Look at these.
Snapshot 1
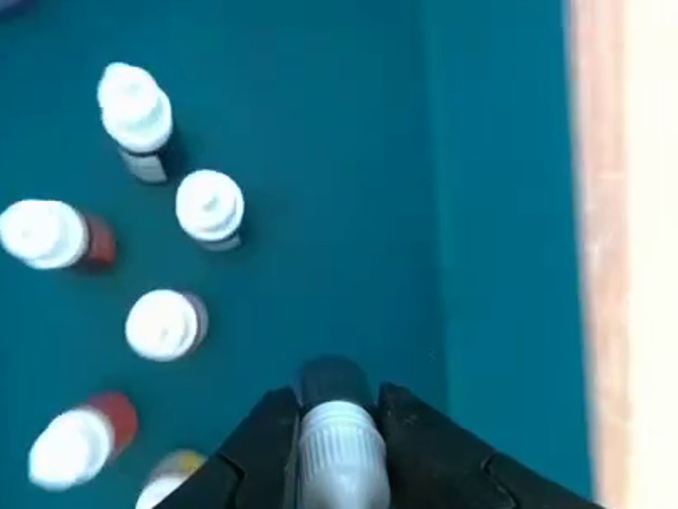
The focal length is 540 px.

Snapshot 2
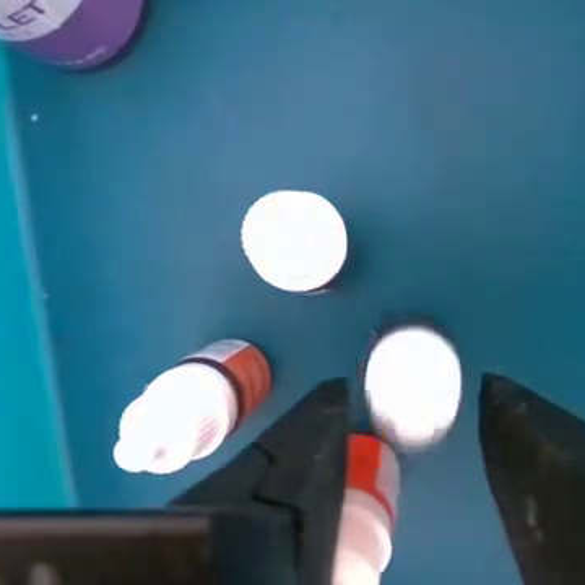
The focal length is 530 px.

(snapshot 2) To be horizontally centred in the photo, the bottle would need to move right.
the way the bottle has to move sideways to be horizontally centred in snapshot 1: right.
